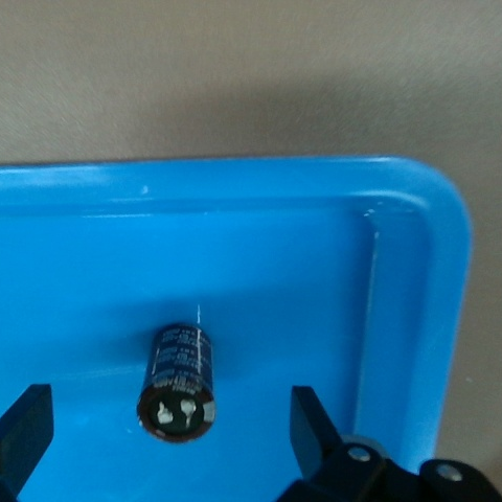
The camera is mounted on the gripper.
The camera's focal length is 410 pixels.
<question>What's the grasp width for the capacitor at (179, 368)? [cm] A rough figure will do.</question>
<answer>3</answer>
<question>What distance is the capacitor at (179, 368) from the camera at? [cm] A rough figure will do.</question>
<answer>16</answer>
